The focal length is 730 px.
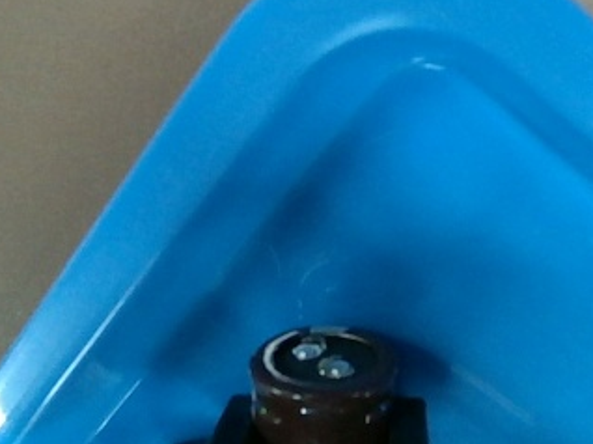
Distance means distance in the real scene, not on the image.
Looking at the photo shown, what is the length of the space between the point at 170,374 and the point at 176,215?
0.210ft

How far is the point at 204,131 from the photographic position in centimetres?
12.1

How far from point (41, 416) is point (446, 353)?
0.086 m

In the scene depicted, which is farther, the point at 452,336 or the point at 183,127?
the point at 452,336

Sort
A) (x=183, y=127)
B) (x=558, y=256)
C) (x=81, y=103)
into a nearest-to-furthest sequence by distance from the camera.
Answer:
(x=183, y=127)
(x=558, y=256)
(x=81, y=103)

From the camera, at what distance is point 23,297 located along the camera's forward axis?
18.8 cm

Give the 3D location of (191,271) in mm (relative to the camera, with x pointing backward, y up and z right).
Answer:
(-154, -10, -22)

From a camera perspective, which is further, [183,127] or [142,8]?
[142,8]

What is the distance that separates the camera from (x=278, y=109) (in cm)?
11.8

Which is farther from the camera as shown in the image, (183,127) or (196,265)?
(196,265)

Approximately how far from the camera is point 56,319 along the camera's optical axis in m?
0.143

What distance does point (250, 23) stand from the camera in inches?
4.41

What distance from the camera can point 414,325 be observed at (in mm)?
157

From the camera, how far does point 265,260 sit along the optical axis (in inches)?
6.30

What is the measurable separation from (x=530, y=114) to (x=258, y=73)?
0.162 ft

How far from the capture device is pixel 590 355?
14.8 centimetres

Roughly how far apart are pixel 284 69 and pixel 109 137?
6.4cm

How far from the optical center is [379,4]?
10.5cm

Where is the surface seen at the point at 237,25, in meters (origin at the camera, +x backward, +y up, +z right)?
(-0.113, 0.031, -0.009)

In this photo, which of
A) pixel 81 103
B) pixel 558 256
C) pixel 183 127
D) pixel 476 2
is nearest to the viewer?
pixel 476 2

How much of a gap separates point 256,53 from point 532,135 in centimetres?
5.6

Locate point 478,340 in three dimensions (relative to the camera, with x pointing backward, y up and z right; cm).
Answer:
(-15.4, -2.6, 3.9)

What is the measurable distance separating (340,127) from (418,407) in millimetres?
61
